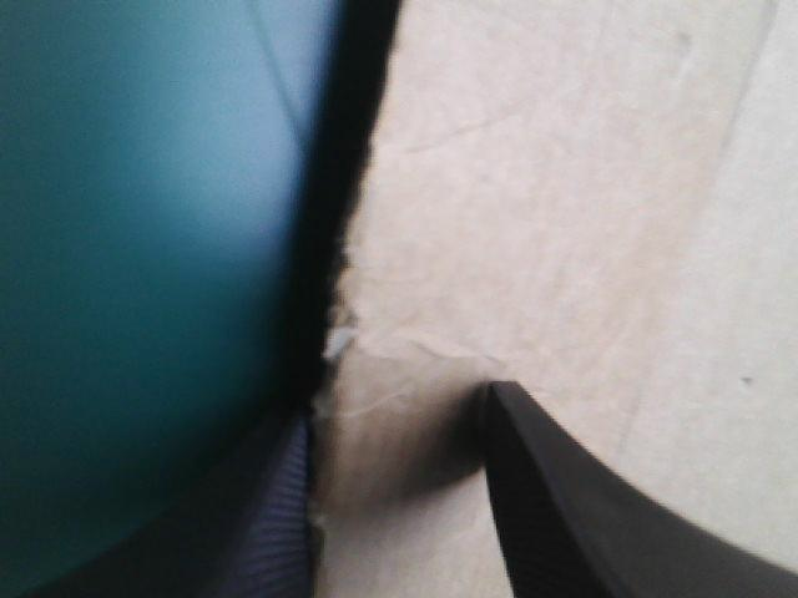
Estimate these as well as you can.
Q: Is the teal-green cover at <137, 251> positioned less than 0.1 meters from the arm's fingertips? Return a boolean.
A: true
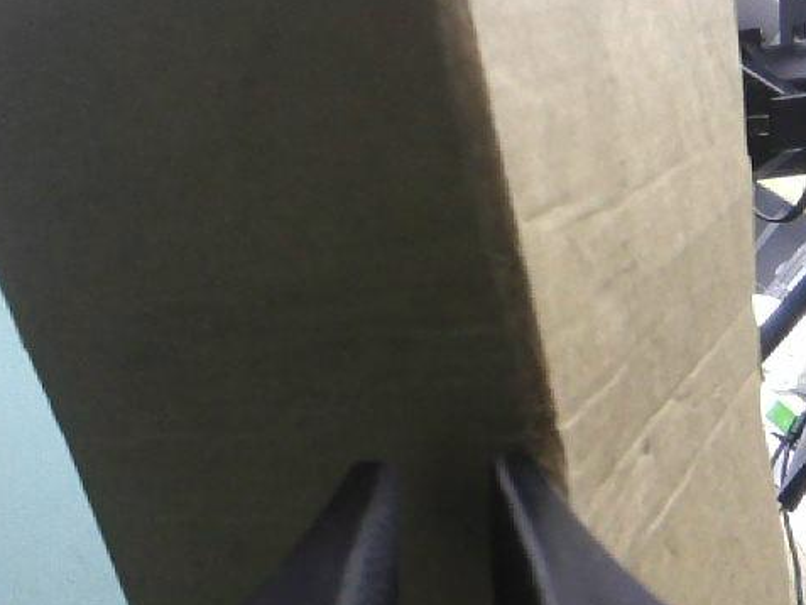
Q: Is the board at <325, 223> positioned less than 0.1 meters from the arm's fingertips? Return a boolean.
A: true
